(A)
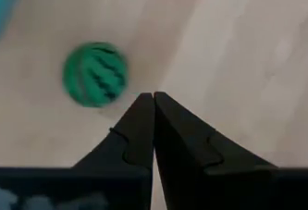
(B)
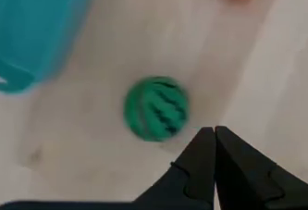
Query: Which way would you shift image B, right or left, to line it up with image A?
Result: Left.
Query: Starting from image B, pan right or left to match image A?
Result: Right.
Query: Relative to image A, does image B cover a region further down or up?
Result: Up.
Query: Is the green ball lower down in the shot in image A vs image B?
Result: No.
